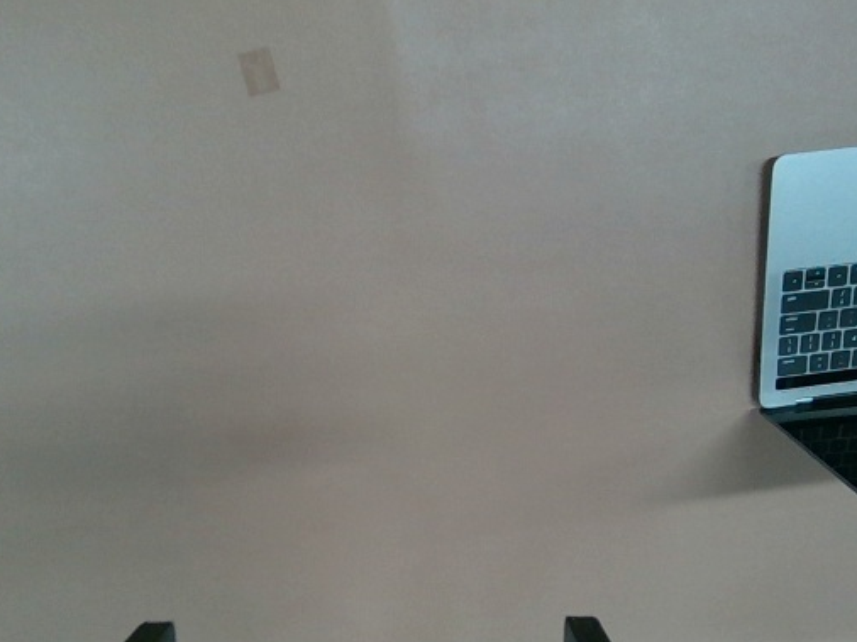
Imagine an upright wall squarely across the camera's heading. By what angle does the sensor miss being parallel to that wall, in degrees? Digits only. 77
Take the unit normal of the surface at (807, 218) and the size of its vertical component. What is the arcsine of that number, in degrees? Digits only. 90
